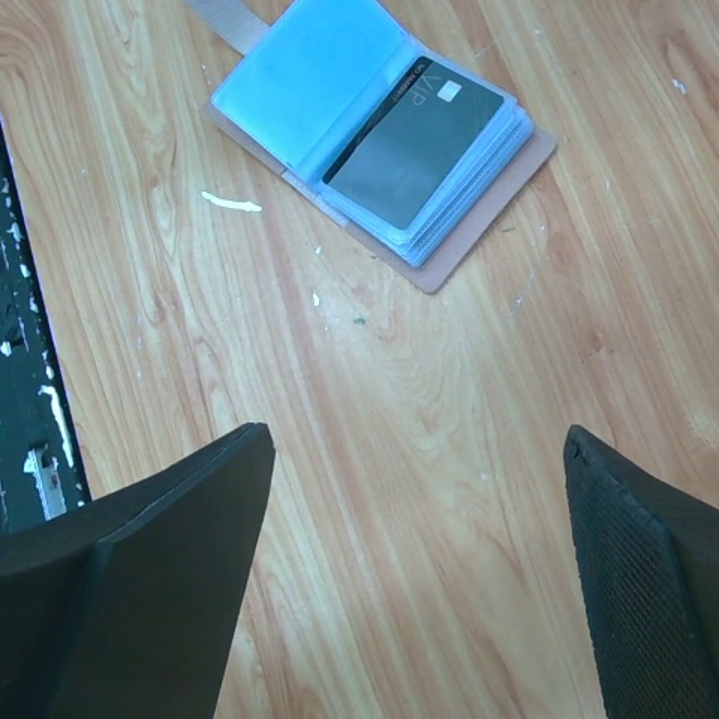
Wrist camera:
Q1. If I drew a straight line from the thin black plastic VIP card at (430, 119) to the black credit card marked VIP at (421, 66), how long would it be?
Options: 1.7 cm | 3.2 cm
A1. 3.2 cm

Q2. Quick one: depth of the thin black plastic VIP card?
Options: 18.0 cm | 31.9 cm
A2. 31.9 cm

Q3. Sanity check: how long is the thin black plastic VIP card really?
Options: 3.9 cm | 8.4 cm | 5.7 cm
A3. 8.4 cm

